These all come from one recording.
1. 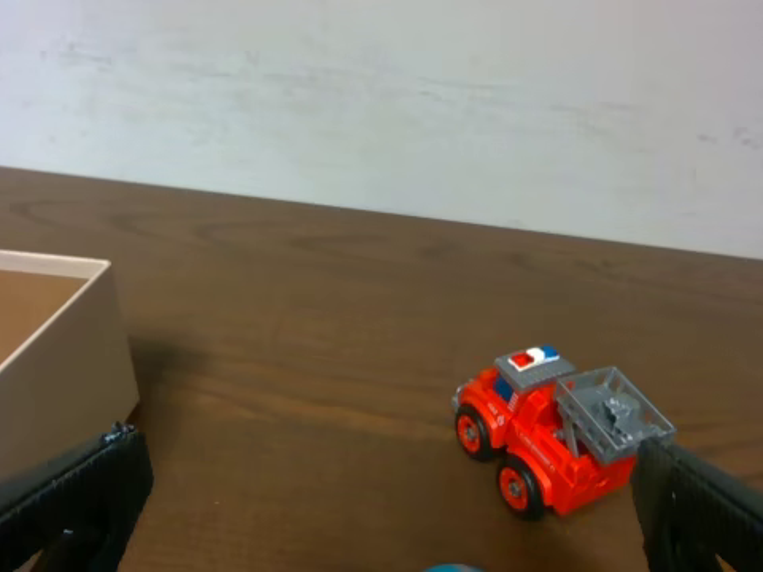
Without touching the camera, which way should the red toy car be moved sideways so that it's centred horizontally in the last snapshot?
left
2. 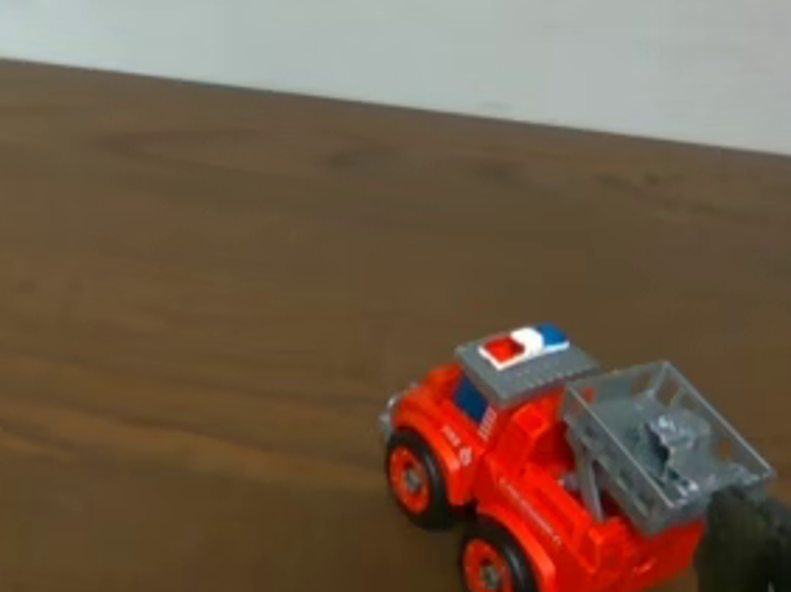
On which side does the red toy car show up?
right
